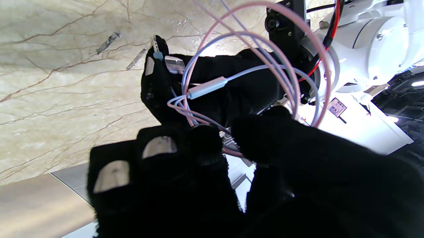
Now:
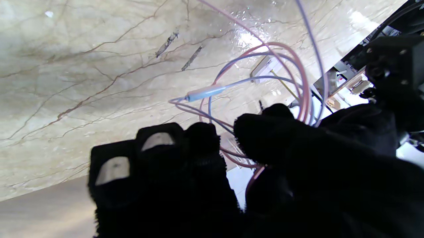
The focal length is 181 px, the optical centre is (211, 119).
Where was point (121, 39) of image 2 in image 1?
[57, 32]
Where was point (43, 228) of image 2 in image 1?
out of view
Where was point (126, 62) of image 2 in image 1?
[64, 56]
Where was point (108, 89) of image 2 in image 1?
[43, 82]
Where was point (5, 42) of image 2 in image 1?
out of view
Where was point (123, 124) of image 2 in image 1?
[62, 122]
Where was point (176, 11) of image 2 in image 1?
[116, 13]
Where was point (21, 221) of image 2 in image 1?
out of view
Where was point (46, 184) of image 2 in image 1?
out of view
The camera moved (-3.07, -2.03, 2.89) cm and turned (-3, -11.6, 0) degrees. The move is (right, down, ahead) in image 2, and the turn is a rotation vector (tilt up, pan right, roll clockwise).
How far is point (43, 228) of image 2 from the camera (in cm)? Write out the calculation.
Match in image 1: out of view, so can't triangulate
Estimated depth ≈ 33.1 cm
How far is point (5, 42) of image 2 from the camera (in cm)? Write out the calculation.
Match in image 1: out of view, so can't triangulate
Estimated depth ≈ 14.2 cm
